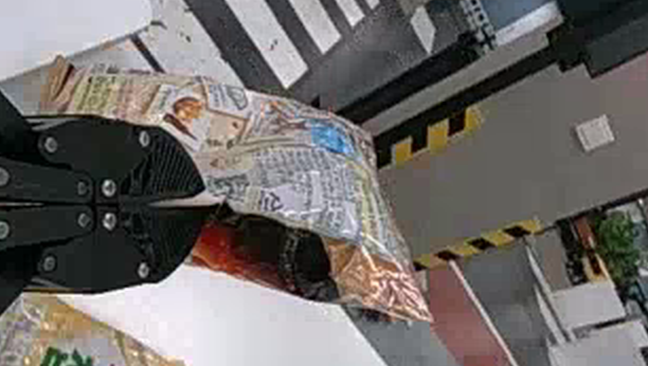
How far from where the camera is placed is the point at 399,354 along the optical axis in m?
2.22

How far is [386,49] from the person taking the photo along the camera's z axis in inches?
173.30

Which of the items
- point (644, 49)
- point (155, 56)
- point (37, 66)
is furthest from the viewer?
point (155, 56)

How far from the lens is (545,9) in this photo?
12.47 metres

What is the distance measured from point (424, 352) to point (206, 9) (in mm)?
2043

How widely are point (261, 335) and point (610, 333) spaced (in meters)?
5.87

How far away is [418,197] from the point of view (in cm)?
229.3

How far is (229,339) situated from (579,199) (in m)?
2.05

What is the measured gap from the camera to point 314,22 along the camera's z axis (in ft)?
10.05

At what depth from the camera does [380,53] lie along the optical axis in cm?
420.3

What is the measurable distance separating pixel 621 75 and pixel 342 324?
5.995ft

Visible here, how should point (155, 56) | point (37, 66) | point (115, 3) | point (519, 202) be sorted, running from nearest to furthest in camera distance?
1. point (37, 66)
2. point (115, 3)
3. point (155, 56)
4. point (519, 202)

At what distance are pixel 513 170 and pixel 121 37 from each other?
1982 mm

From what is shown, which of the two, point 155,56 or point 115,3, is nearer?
point 115,3

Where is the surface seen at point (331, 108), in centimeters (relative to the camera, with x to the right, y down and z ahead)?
(4.7, -43.8, 275.1)

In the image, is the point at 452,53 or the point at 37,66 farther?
the point at 452,53

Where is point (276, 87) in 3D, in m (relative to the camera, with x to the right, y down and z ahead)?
(-0.230, -0.464, 2.279)

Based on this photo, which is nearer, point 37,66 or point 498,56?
point 37,66

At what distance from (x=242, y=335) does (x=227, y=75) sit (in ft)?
5.45

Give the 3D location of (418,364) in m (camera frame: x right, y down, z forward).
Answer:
(0.495, 0.957, 2.353)

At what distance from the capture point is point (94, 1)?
0.41 metres

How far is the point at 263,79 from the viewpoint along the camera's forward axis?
220.5 centimetres

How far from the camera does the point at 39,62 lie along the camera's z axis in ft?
1.11
